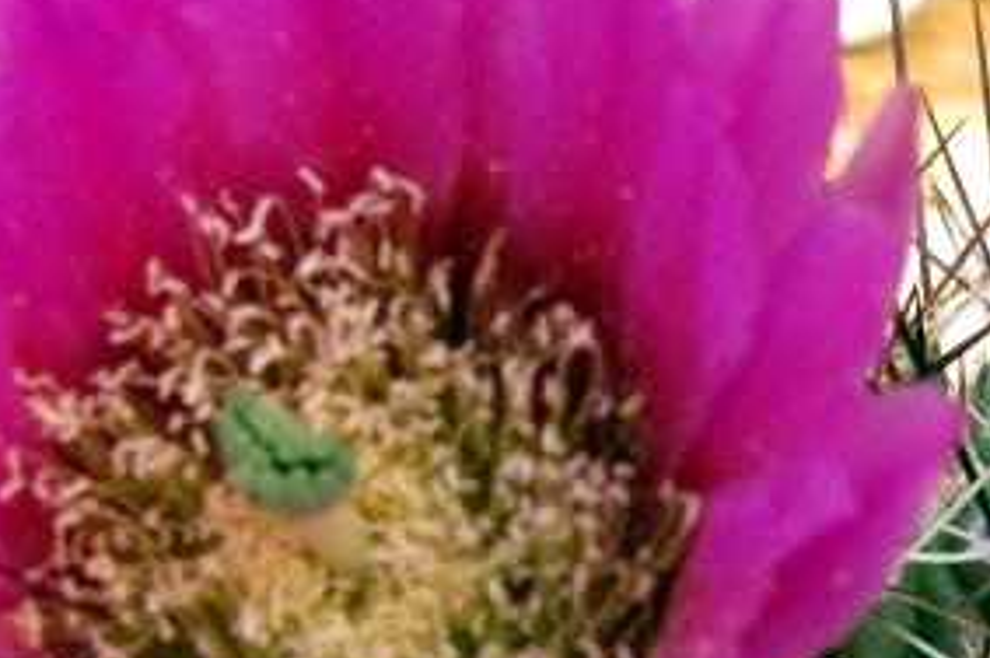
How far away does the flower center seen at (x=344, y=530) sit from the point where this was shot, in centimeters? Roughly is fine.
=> ~20 centimetres.
